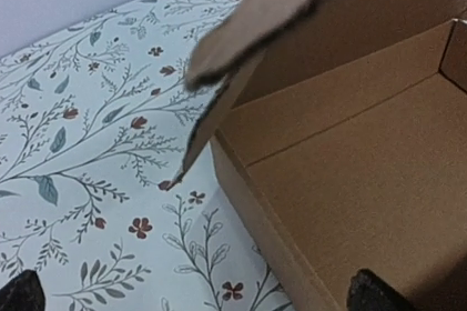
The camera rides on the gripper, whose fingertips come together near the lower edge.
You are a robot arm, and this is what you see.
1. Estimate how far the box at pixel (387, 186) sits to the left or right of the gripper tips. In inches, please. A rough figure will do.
right: 5
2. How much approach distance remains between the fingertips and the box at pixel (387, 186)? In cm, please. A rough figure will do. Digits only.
14
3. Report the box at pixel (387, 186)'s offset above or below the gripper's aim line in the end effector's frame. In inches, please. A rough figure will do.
down: 3
